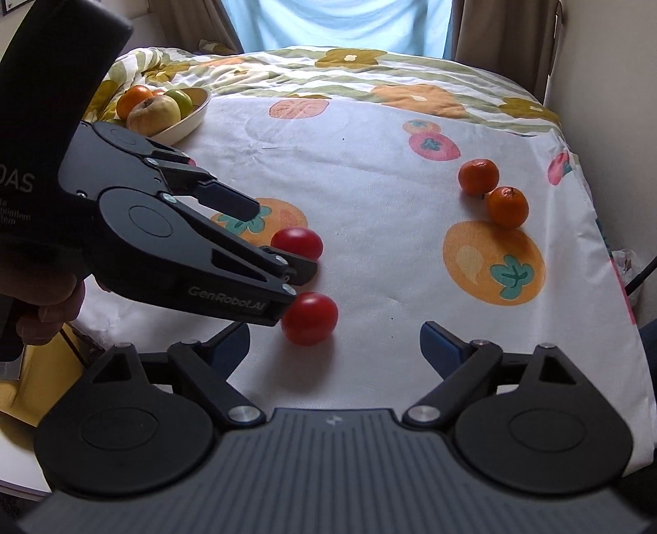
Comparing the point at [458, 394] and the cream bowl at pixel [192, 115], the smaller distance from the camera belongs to the point at [458, 394].
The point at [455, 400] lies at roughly 0.061 m from the camera.
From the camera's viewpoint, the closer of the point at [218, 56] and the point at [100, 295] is the point at [100, 295].
